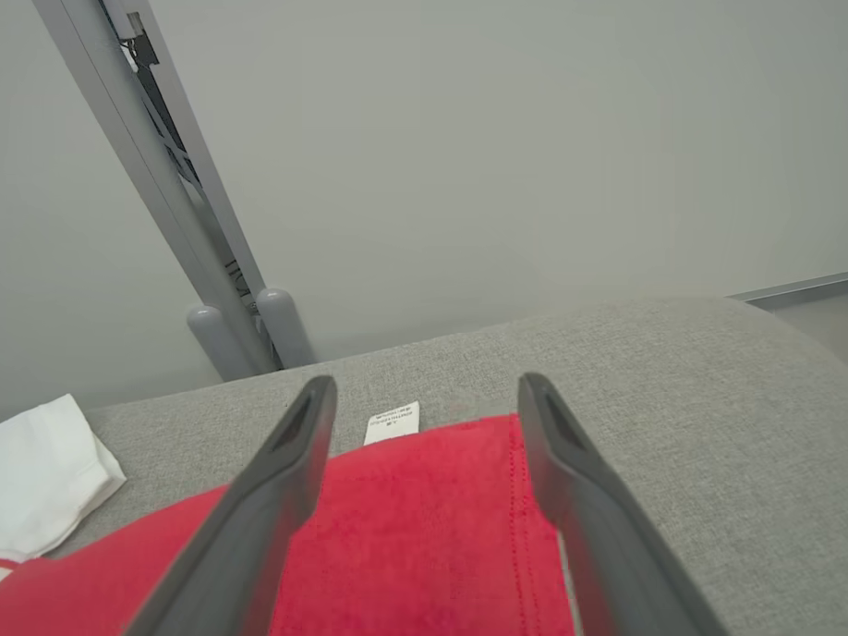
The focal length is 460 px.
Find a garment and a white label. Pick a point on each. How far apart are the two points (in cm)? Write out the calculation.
Garment: pixel (389, 575), depth ≈ 16.9 cm
White label: pixel (397, 422), depth ≈ 23.0 cm
Offset across the image ≈ 4.2 cm
Depth offset = 23.0 - 16.9 = 6.1 cm
Straight-line distance = √(offset across the image² + depth offset²) = √(4.2² + 6.1²) = 7.4 cm
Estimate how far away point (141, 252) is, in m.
0.435
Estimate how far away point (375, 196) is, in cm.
44.7
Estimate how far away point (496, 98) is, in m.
0.402
